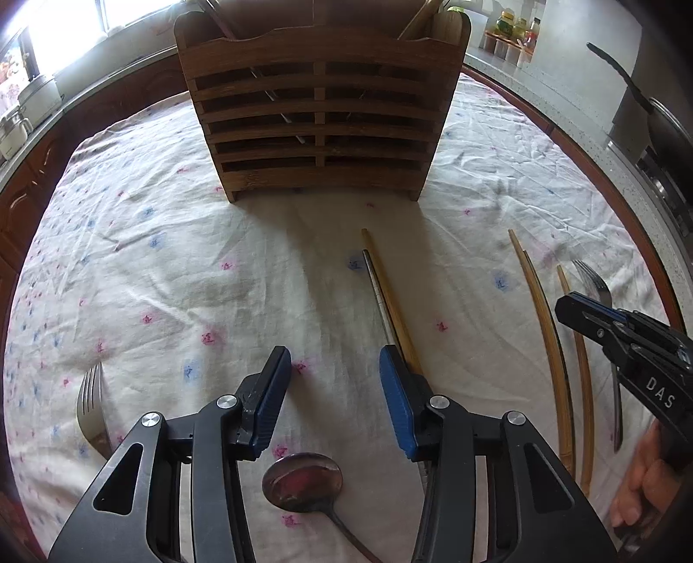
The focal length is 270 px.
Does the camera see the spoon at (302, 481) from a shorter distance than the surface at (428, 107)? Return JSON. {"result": true}
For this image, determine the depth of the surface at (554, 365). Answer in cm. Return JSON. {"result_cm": 12.2}
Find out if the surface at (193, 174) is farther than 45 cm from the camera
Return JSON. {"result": false}
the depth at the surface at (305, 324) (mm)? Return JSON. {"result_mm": 135}
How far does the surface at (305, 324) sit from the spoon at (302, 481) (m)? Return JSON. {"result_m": 0.076}
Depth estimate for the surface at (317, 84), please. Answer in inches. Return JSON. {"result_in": 4.3}
